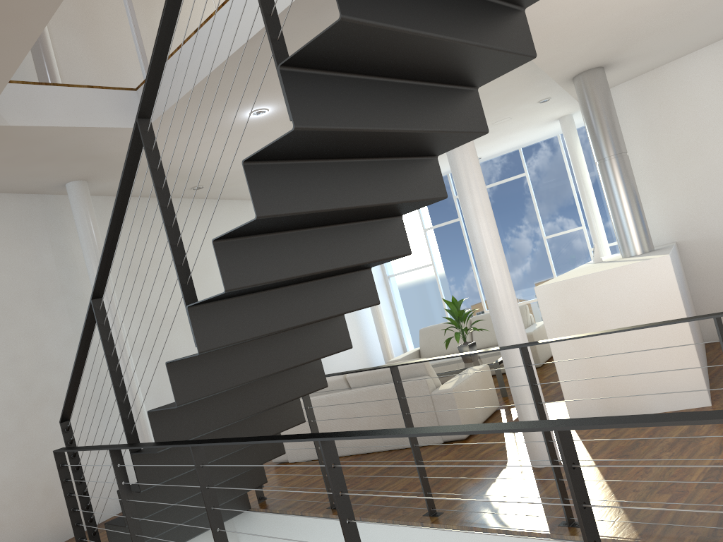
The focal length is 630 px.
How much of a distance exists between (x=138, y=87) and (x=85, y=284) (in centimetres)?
168

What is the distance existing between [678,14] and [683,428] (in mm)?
2440

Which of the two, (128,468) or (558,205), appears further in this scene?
(558,205)

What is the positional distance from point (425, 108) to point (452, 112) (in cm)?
14

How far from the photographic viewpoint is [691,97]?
4.77 m

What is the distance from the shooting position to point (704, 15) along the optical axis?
3.89m

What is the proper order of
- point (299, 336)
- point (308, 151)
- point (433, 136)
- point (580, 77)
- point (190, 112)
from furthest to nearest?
1. point (580, 77)
2. point (190, 112)
3. point (299, 336)
4. point (433, 136)
5. point (308, 151)

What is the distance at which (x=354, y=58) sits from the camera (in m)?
1.68

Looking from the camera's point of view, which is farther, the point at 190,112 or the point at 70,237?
the point at 70,237

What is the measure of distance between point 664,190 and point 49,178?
463 cm

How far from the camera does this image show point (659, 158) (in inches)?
197

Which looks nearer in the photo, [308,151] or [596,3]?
[308,151]

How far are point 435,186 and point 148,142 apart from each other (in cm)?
104

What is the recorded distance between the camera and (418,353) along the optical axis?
700cm

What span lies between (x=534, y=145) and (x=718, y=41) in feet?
11.2

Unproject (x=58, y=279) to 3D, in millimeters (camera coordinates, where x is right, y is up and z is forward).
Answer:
(-2210, 55, 4572)

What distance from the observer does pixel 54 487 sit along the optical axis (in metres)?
4.17

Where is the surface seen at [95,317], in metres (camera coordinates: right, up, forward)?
(-1.11, -0.13, 2.62)

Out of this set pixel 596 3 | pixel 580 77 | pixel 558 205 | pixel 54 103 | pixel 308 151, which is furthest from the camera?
pixel 558 205

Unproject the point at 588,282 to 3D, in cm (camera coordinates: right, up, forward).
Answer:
(130, 3, 359)

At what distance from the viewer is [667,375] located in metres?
3.45

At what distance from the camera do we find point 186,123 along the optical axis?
3.97 metres

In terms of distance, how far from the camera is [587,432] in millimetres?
3470
